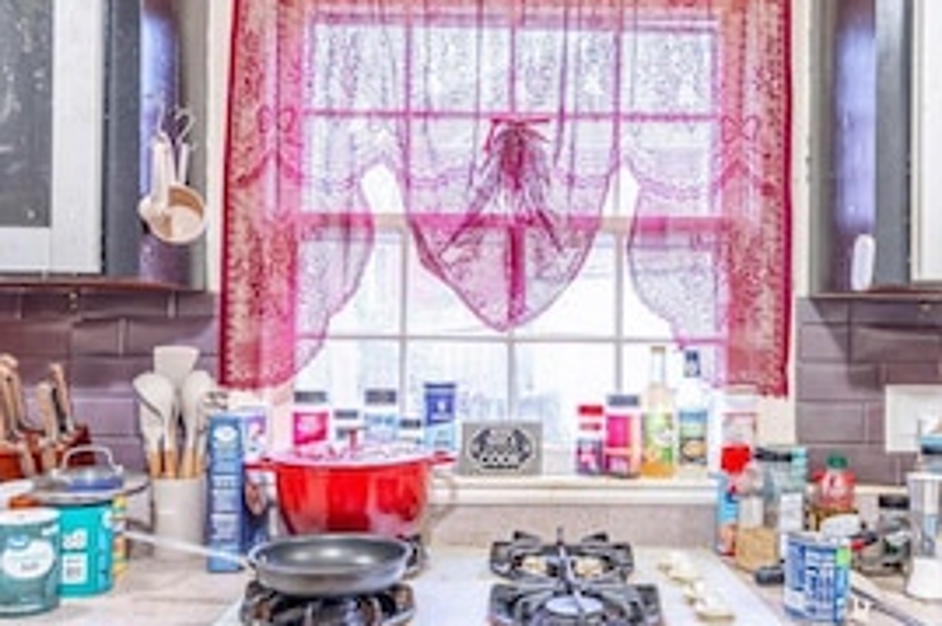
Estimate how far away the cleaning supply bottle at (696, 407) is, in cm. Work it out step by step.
Edges: (700, 348), (692, 467)
Real size ~ 24.4 cm
Size in the image = sqrt((700 - 692)**2 + (467 - 348)**2) = 119 px
Focal length ~ 940 px
Depth = focal length * real size / size in the image = 940 * 24.4 / 119 = 192.7 cm
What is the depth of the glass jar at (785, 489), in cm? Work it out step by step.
Edges: (781, 445), (784, 533)
Real size ~ 15.8 cm
Size in the image = sqrt((784 - 781)**2 + (533 - 445)**2) = 88 px
Depth = focal length * real size / size in the image = 940 * 15.8 / 88 = 168.8 cm
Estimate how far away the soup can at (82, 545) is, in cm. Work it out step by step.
Edges: (85, 503), (89, 598)
Real size ~ 14.8 cm
Size in the image = sqrt((89 - 85)**2 + (598 - 503)**2) = 95 px
Depth = focal length * real size / size in the image = 940 * 14.8 / 95 = 146.4 cm
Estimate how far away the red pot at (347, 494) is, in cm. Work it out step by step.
Edges: (258, 468), (433, 470)
Real size ~ 30.9 cm
Size in the image = sqrt((433 - 258)**2 + (470 - 468)**2) = 175 px
Depth = focal length * real size / size in the image = 940 * 30.9 / 175 = 166.0 cm
